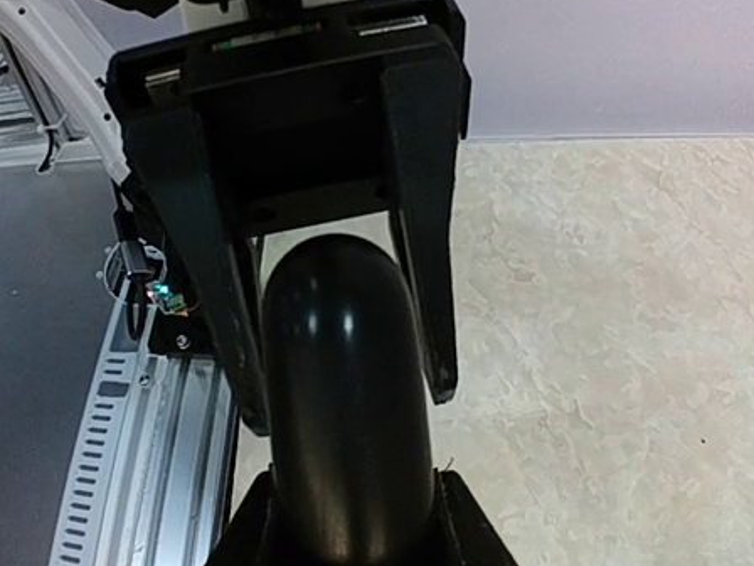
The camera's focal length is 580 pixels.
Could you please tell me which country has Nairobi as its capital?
Kenya
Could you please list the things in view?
Black gripper, glossy rounded object, slotted rail, cables, small circuit board, mottled surface
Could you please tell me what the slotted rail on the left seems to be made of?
It seems to be made of metal.
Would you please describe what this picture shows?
A black gripper has its two jaws on either side of a glossy black rounded object, above a pale mottled surface with a slotted rail on the left.
Report the horizontal and vertical correction that brings the gripper in line with the spot @ column 349, row 423. [metres] Just the number. Positive means right and up.
[-0.002, 0.026]
What's the depth to the spot @ column 349, row 423 (metres)? Just the number.
0.078
